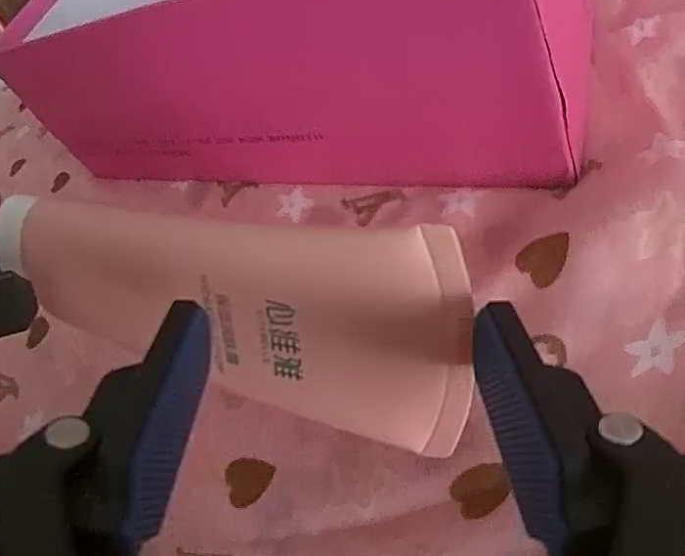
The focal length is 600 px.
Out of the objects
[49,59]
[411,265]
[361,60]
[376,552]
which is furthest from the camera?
[49,59]

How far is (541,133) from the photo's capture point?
0.189 meters

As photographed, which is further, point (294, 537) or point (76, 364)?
point (76, 364)

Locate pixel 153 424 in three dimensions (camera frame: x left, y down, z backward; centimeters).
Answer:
(2.8, 2.3, -8.6)

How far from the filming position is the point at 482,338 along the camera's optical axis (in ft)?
0.379

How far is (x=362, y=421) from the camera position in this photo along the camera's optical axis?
0.142 meters

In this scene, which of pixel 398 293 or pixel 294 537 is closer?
pixel 398 293

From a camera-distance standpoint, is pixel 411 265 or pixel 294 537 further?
pixel 294 537

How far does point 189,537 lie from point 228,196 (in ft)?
0.530

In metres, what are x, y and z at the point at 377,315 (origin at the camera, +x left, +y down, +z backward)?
(-0.007, 0.008, -0.127)

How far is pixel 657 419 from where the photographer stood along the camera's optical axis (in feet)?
0.489

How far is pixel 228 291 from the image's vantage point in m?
0.142

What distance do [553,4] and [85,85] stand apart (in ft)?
0.695

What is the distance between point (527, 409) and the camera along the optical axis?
0.292ft

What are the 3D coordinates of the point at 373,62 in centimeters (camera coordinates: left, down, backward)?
(-1.0, -6.9, -18.5)

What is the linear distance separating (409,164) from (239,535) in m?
0.149

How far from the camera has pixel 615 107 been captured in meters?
0.215

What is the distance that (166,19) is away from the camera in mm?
198

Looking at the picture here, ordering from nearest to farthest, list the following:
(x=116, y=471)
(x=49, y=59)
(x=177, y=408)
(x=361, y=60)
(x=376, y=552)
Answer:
(x=116, y=471), (x=177, y=408), (x=376, y=552), (x=361, y=60), (x=49, y=59)

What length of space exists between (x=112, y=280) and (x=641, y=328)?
0.155 m

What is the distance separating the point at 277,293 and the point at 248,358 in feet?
0.072

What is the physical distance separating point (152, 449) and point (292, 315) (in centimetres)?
5.6

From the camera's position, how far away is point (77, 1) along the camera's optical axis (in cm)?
32.2
